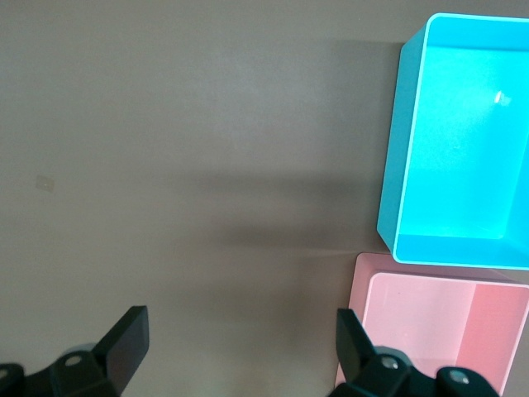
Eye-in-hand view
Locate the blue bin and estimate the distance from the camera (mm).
[396, 165], 461 mm
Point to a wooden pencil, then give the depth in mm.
I can't see the wooden pencil here.
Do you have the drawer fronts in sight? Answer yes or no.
no
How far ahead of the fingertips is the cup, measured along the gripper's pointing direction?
I can't find the cup in this picture.
